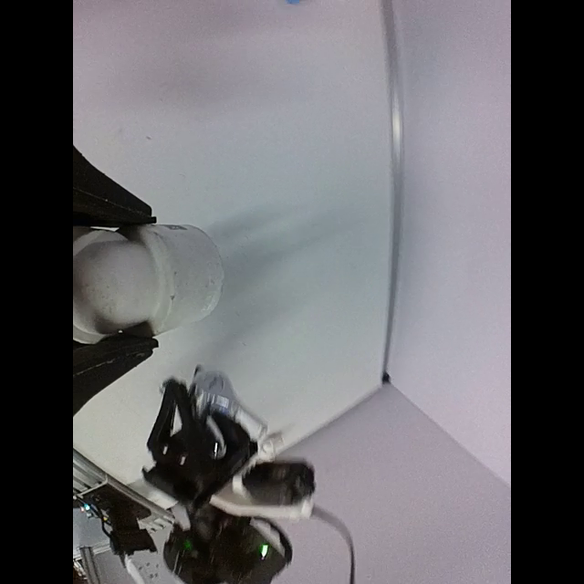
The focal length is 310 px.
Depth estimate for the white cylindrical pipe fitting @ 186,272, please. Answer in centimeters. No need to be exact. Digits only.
9
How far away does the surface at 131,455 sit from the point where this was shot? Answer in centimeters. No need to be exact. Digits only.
46
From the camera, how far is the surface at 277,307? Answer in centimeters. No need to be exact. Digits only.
48
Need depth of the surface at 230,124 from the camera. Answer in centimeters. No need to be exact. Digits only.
32
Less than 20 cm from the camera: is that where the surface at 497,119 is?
No.
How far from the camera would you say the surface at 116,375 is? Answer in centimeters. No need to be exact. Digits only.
7
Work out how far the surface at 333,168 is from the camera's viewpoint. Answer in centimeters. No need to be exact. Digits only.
41
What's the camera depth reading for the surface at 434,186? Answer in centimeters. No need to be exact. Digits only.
50
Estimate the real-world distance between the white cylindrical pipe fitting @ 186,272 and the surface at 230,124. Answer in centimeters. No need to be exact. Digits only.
29
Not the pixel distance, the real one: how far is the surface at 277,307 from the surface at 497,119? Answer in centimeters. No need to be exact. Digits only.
44
